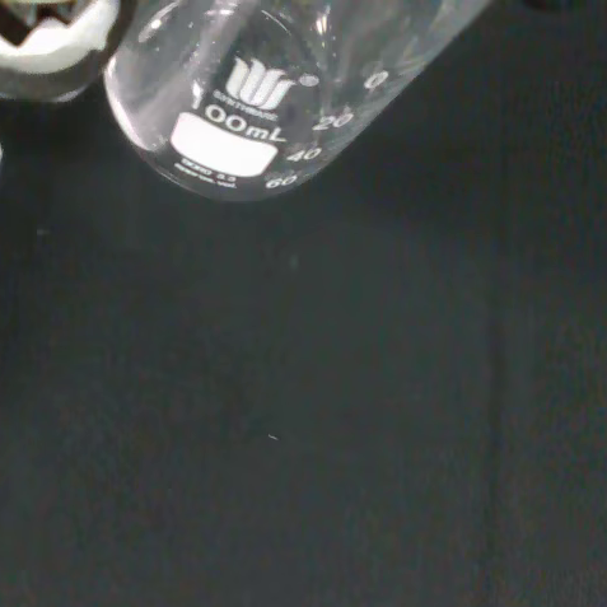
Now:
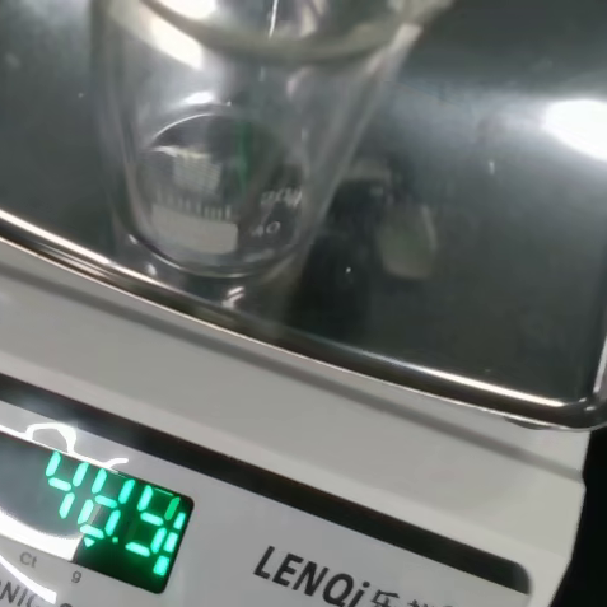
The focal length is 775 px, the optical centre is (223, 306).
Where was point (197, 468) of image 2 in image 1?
out of view
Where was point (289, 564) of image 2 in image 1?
out of view
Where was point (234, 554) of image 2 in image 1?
out of view
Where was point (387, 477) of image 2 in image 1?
out of view
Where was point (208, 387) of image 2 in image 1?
out of view
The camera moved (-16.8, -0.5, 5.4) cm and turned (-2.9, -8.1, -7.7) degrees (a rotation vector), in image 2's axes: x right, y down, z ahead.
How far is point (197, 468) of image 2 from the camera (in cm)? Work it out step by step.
Match in image 1: out of view, so can't triangulate
Depth ≈ 18.3 cm
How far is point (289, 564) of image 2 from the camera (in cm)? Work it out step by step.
Match in image 1: out of view, so can't triangulate
Depth ≈ 18.2 cm
